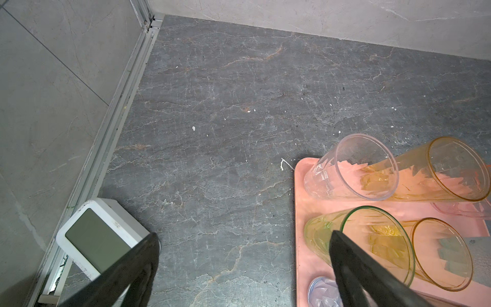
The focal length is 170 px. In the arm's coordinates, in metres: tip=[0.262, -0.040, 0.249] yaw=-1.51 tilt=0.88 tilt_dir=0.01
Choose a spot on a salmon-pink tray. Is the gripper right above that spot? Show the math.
Salmon-pink tray: pixel (309, 260)
Where the gripper would land: (236, 232)
Offset right in the picture ≈ 0.130 m
Offset up in the picture ≈ -0.043 m
Picture right, in the arm's axes = (cos(yaw), sin(yaw)) = (cos(-1.51), sin(-1.51)) = (0.061, -0.998)
Picture up, in the arm's axes = (-sin(yaw), cos(yaw)) = (0.998, 0.061)
Move = offset right * picture right + offset up * picture up = 0.130 * (0.061, -0.998) + (-0.043) * (0.998, 0.061) = (-0.035, -0.132) m
New position = tip + move = (0.262, -0.040) + (-0.035, -0.132) = (0.227, -0.172) m
Length of the move = sqrt((-0.035)^2 + (-0.132)^2) = 0.137 m
Lined up (within 0.02 m)? 0.137 >= 0.02, so no
